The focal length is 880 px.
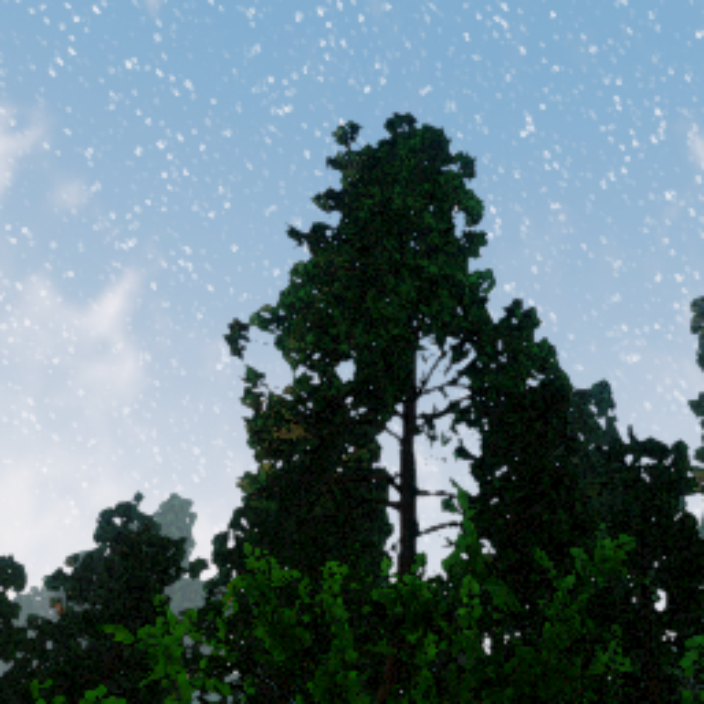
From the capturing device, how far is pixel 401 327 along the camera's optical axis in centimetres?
4777

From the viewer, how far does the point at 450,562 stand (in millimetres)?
10024

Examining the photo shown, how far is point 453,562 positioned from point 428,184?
4518 cm

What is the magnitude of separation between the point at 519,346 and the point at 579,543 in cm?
1052

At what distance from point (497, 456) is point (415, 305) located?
910cm

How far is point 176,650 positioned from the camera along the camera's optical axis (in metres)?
7.53

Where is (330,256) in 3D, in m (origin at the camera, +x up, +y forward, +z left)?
(6.07, 55.01, 1.03)

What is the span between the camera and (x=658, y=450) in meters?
47.1

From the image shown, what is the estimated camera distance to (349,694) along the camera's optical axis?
874 cm

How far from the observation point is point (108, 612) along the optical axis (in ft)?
168

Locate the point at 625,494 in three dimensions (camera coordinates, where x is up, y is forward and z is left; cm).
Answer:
(-734, 4448, -1439)

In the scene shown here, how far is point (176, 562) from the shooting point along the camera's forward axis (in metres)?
54.5

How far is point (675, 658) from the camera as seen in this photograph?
3961cm

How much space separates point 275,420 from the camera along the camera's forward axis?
4365cm

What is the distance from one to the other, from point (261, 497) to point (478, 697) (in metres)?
29.7

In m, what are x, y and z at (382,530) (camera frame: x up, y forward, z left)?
(-11.85, 60.14, -2.44)
